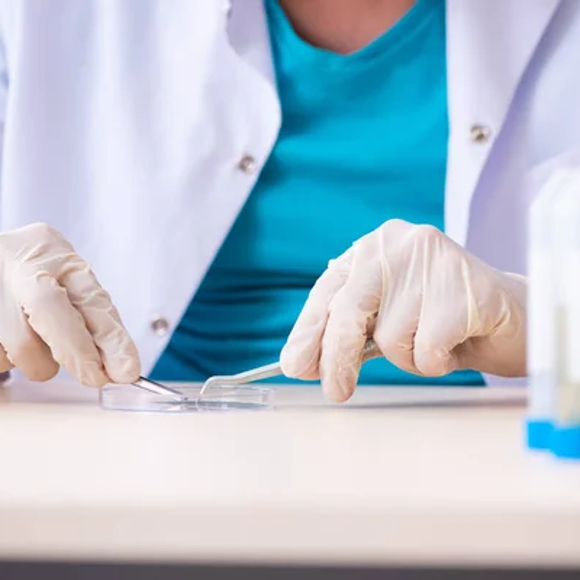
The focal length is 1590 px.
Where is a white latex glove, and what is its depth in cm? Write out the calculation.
Position in the image: (409, 311)
Opposite edges: (293, 328), (525, 302)
Size in pixels = sqrt((525 - 293)^2 + (328 - 302)^2) = 233 px
True size ≈ 12.2 cm
Depth = focal length * true size / size in pixels = 1590 * 12.2 / 233 = 83.3 cm
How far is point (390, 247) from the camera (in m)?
0.845
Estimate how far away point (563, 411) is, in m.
0.634
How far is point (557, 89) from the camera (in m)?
1.158
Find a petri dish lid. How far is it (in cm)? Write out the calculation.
Position in the image: (187, 400)
Opposite edges: (99, 399), (273, 399)
Size in pixels = 273 - 99 = 174 px
True size ≈ 9.3 cm
Depth = focal length * true size / size in pixels = 1590 * 9.3 / 174 = 85.0 cm
